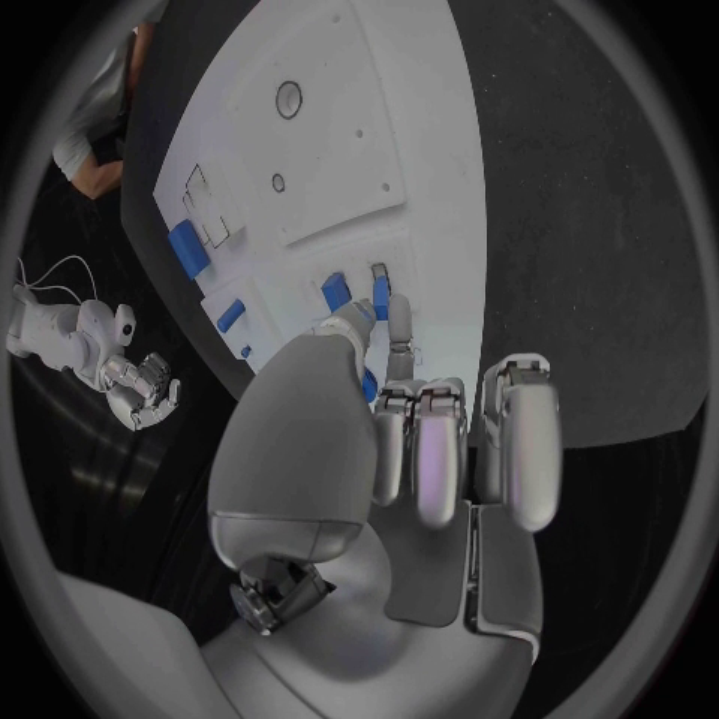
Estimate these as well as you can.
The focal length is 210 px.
Depth estimate for the small blue peg at (379, 294), please. Report lengths in centimetres. -> Approximately 13.3 cm
i need the depth for the surface at (331, 286)
Report lengths in centimetres. -> Approximately 14.6 cm
Work out whether the surface at (486, 244) or the surface at (519, 345) is the more distant one. -> The surface at (519, 345)
Let me know the depth of the surface at (417, 217). Report lengths in centimetres. -> Approximately 11.8 cm
What distance is there between the surface at (331, 286) and the small blue peg at (379, 294)? Report lengths in centimetres. -> Approximately 3.8 cm
